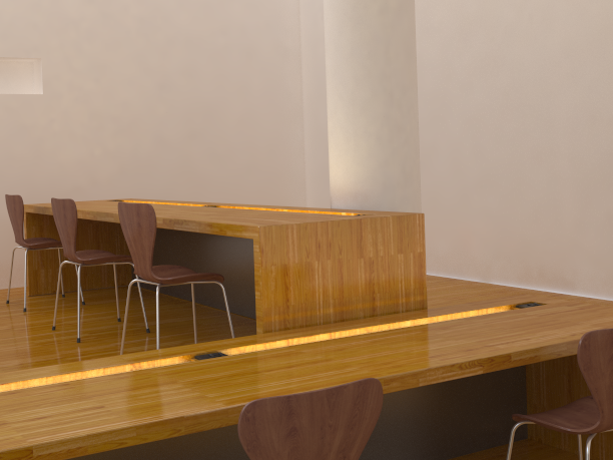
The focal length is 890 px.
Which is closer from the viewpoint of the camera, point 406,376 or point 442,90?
point 406,376

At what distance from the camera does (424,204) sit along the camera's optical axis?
6.30 meters

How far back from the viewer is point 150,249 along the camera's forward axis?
350cm

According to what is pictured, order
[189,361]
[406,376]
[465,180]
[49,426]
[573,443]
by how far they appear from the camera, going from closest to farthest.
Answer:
[49,426] → [406,376] → [189,361] → [573,443] → [465,180]

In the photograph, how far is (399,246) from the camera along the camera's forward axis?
3508 mm

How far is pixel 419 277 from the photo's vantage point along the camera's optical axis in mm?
3569

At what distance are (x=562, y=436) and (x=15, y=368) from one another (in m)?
2.29

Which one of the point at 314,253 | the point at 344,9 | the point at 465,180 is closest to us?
the point at 314,253

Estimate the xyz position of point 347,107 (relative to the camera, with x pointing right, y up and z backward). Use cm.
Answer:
(18, 56, -402)

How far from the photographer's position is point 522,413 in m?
3.84

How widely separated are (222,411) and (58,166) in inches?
180

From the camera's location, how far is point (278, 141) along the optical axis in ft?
24.4

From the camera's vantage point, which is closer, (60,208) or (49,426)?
(49,426)

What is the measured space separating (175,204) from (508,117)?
2.13m

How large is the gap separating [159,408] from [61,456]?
0.98 feet

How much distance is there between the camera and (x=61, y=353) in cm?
404

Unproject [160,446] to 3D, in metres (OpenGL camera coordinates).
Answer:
(-0.48, -0.71, -2.94)

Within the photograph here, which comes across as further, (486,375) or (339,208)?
(339,208)

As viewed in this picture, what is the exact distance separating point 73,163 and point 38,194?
35 centimetres

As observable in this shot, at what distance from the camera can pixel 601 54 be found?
493 centimetres

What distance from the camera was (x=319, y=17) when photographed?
7232mm

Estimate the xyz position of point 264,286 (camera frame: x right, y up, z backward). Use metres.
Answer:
(-0.15, -0.20, -3.19)

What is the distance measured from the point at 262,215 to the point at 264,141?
3.67 m
